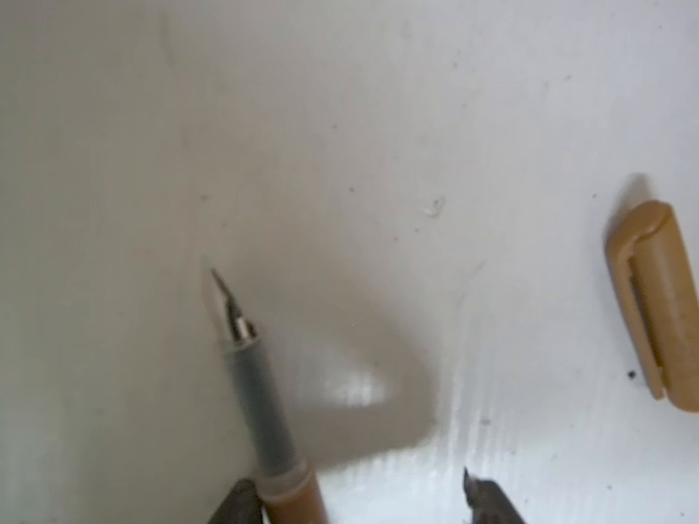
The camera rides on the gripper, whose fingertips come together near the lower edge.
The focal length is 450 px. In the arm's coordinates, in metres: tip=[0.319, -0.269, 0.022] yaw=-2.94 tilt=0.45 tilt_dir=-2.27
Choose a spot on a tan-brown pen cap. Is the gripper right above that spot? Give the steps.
Tan-brown pen cap: pixel (648, 264)
Going straight down, the gripper lands at: (348, 476)
Gap right in the picture ≈ 0.070 m
Gap up in the picture ≈ 0.045 m
Picture right, in the arm's axes = (cos(yaw), sin(yaw)) = (cos(-2.94), sin(-2.94)) = (-0.980, -0.200)
Picture up, in the arm's axes = (-sin(yaw), cos(yaw)) = (0.200, -0.980)
Move = gap right × picture right + gap up × picture up = 0.070 × (-0.980, -0.200) + 0.045 × (0.200, -0.980) = (-0.060, -0.058) m
Target = tip + move = (0.319, -0.269) + (-0.060, -0.058) = (0.259, -0.327) m
Length of the move = √((-0.060)² + (-0.058)²) = 0.083 m
Lined up (within 0.02 m)? 0.083 ≥ 0.02, so no
